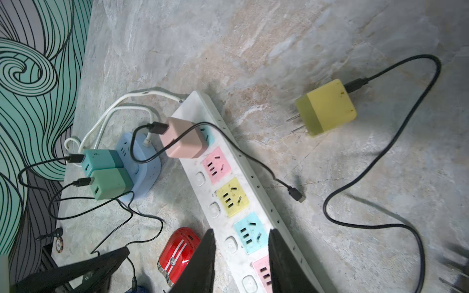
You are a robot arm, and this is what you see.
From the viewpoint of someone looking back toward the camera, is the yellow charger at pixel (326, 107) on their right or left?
left
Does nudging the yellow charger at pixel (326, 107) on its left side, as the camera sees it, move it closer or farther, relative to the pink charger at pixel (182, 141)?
farther
